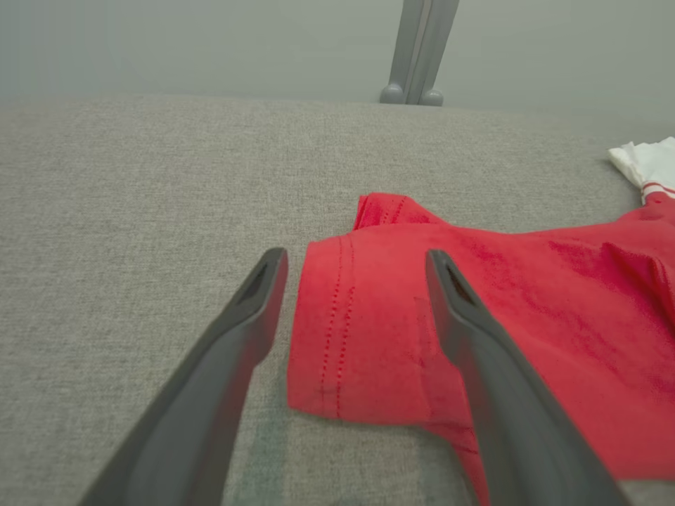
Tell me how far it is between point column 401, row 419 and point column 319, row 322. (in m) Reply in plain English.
About 0.044 m apart.
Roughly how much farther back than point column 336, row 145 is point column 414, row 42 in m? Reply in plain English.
The gap is 0.283 m.
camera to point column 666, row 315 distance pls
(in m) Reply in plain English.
Somewhere near 0.132 m.
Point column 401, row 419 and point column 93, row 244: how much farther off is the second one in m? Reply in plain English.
It's 0.051 m deeper.
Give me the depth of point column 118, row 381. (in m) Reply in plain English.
Looks like 0.132 m.
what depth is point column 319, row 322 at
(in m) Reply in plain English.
The camera is 0.119 m from point column 319, row 322.
